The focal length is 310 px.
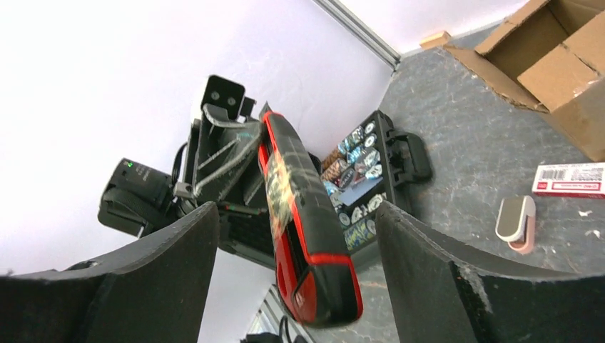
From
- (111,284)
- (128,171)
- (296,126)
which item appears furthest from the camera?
(296,126)

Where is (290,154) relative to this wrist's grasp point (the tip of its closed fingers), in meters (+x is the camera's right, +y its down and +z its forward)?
(-0.004, -0.026, 0.007)

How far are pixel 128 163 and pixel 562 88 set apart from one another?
429 mm

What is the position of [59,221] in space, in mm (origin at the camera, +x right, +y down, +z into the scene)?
(-489, 100, 619)

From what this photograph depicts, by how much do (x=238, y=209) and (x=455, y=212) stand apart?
1.187ft

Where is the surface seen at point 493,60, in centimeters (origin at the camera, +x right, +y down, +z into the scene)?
(25.4, -14.8, 40.4)

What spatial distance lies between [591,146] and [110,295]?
1.441 feet

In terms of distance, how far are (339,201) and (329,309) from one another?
52.7 cm

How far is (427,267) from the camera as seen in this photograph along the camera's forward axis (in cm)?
8.4

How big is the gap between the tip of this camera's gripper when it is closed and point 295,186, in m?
0.019

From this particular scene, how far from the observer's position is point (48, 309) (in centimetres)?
5.0

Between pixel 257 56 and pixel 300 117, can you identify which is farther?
pixel 300 117

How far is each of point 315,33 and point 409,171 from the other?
0.465m

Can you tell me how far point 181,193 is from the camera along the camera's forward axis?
243 millimetres

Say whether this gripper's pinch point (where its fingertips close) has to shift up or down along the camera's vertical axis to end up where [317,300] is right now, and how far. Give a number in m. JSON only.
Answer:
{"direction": "down", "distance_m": 0.026}

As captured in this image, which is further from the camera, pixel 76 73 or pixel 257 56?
pixel 257 56

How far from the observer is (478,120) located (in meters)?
0.519

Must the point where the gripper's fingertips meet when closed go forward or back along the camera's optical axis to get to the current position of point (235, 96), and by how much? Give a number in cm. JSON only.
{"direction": "forward", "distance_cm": 18.2}

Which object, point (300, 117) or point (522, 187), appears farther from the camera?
point (300, 117)

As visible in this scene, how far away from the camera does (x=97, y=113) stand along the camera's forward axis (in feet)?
2.063

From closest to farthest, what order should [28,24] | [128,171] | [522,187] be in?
[128,171]
[522,187]
[28,24]

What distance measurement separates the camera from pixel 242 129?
0.745 ft

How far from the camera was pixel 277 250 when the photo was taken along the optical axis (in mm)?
139

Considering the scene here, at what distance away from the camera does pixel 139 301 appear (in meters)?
0.071

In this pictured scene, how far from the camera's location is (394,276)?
11.3 centimetres

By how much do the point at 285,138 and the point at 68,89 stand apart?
643 mm

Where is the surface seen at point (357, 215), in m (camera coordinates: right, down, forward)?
(0.109, 0.082, 0.590)
